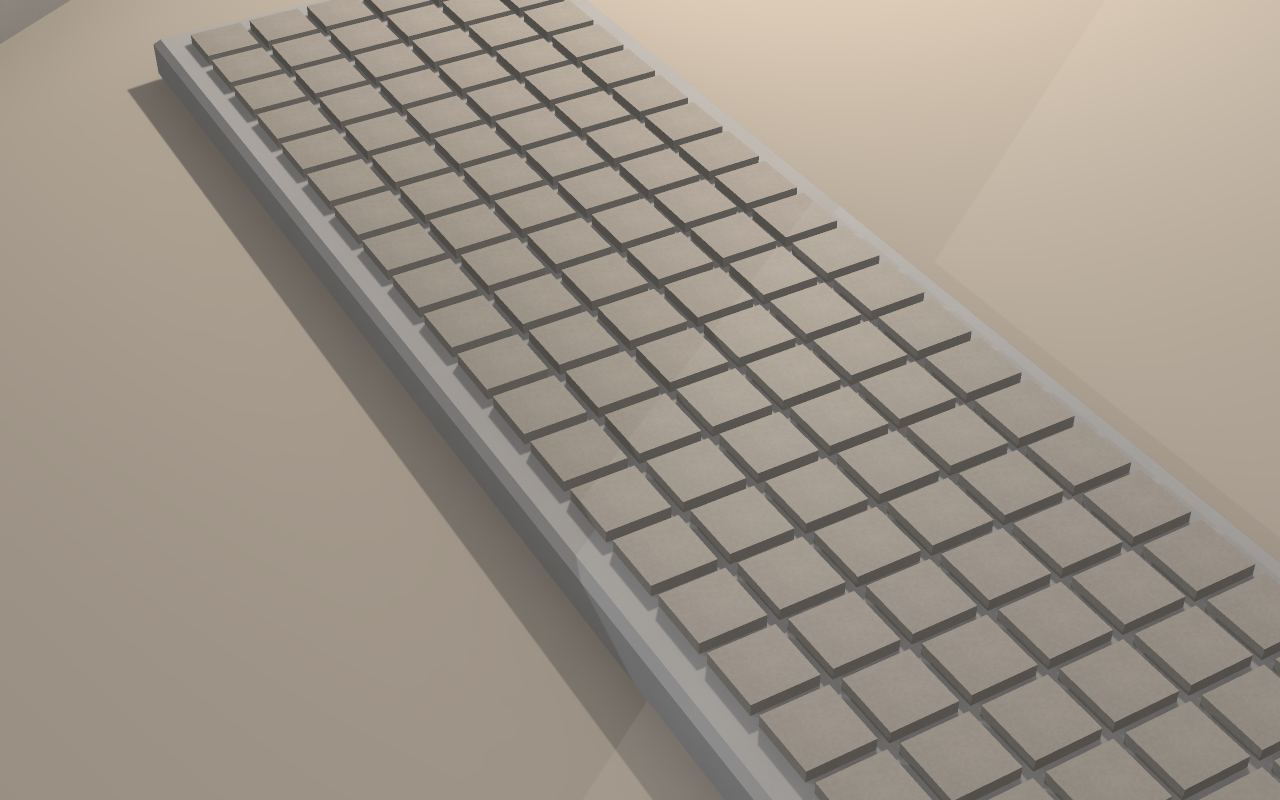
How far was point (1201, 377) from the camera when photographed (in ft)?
1.541

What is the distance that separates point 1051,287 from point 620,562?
0.165 m

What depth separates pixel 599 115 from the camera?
0.540m

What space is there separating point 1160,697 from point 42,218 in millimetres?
333

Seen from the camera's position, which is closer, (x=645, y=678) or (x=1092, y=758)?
(x=1092, y=758)

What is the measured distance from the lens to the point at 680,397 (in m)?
0.439

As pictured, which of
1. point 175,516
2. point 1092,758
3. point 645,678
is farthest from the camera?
point 175,516

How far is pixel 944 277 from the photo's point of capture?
0.505 m

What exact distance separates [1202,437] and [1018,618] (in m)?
0.098

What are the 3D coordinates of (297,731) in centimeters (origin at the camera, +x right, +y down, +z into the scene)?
(-6.8, 6.6, 38.0)

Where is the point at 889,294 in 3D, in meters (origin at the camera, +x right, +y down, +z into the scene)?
(0.062, -0.026, 0.469)

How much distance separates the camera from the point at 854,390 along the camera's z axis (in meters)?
0.444

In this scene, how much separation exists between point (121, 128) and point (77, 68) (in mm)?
44

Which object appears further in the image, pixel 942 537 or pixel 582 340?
pixel 582 340

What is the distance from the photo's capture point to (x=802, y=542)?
39.8 centimetres

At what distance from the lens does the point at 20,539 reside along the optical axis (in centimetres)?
42.6

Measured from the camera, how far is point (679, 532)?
0.401m

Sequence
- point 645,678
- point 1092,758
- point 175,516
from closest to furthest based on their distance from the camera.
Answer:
1. point 1092,758
2. point 645,678
3. point 175,516

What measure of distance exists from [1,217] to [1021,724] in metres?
0.325

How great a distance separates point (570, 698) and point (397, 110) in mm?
225

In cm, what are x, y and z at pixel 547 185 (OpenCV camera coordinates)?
(-2.5, -5.8, 51.1)

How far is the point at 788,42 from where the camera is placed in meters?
0.611

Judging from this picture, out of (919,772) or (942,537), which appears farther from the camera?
(942,537)
